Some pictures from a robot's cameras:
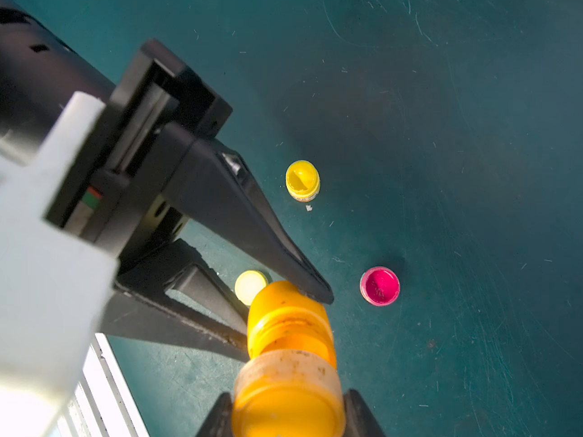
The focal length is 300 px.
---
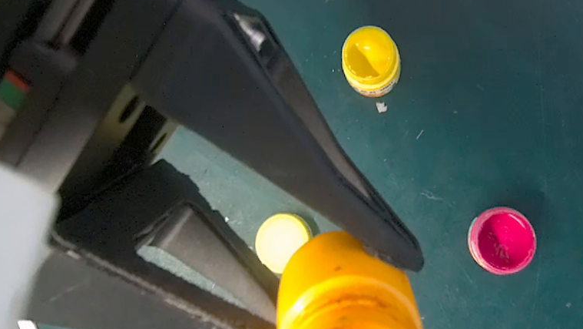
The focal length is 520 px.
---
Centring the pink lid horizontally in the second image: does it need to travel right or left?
left

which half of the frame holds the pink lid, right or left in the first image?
right

